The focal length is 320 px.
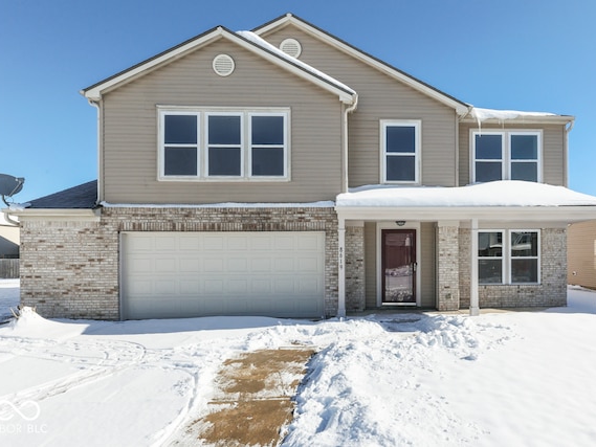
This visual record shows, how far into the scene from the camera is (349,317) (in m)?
8.26

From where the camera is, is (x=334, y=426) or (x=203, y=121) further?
(x=203, y=121)

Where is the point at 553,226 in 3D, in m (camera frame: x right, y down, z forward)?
(7.90, 0.10, 9.78)

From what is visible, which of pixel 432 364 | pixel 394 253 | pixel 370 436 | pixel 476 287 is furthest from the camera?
pixel 394 253

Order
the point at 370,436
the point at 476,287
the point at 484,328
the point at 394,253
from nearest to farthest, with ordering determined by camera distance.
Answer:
1. the point at 370,436
2. the point at 484,328
3. the point at 476,287
4. the point at 394,253

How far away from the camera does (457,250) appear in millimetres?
9253

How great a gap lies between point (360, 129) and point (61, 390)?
886 cm

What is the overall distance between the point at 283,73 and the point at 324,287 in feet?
19.1

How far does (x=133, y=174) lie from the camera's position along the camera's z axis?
28.1ft

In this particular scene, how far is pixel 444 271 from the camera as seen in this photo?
922cm

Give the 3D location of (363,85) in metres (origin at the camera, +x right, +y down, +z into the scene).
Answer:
(2.04, -4.25, 9.89)

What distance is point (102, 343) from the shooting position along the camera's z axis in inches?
262

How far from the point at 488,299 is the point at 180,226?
9.27 m

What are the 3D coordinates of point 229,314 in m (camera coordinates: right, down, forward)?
(-1.79, 2.41, 8.60)

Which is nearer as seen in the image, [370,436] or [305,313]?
[370,436]

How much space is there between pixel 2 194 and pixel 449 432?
10.9 m

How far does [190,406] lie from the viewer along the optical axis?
4.16 metres

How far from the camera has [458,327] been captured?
657 centimetres

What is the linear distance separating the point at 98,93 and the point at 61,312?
5.68 metres

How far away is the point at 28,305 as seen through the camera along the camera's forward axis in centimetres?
839

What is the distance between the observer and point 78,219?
331 inches

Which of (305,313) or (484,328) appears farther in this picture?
(305,313)

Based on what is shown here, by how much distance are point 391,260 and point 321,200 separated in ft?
10.0
